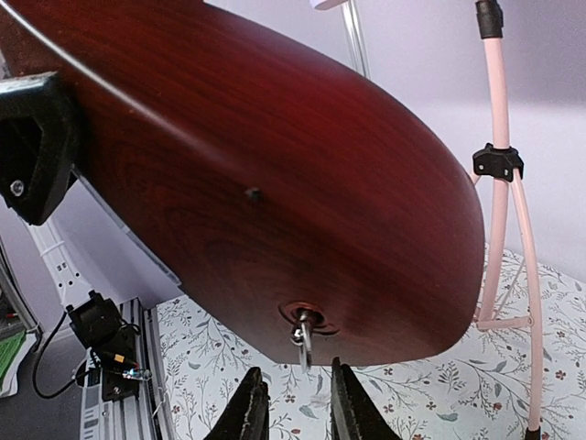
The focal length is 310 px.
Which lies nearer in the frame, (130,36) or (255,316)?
(130,36)

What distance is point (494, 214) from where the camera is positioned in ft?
1.00

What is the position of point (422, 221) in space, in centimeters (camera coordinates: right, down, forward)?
(3.1, 0.1, 7.2)

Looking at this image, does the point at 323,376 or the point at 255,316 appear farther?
the point at 323,376

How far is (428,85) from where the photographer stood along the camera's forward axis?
2.056ft

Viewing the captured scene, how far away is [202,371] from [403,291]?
1.562ft

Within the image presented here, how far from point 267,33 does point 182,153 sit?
53 millimetres

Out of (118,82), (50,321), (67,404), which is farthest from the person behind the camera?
(50,321)

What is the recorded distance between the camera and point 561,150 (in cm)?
39.8

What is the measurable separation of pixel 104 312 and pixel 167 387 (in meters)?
0.16

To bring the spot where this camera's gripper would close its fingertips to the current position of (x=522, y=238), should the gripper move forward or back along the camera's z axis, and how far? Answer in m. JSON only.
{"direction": "forward", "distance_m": 0.160}

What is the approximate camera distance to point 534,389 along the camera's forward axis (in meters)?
0.22

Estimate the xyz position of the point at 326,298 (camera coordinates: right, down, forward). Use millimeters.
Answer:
(8, 21, 80)

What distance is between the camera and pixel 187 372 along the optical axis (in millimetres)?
448

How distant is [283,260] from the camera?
0.08 m

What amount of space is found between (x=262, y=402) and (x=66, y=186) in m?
0.10

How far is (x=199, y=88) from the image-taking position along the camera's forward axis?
0.07 metres

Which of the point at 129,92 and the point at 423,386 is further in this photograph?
the point at 423,386

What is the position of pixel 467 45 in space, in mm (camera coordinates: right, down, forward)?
(344, -343, 491)

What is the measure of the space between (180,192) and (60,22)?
0.218ft

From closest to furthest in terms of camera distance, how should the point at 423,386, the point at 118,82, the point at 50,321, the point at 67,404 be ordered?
the point at 118,82 → the point at 423,386 → the point at 67,404 → the point at 50,321

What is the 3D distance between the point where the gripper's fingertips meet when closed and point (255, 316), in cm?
2.8

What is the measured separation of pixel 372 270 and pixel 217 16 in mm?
89

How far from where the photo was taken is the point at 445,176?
0.274 feet

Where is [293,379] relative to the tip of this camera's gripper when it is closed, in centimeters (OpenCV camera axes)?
(-0.3, 18.0, 31.8)

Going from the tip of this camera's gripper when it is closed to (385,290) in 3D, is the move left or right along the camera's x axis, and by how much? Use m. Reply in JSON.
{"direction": "right", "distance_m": 0.020}

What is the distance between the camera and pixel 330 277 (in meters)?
0.07
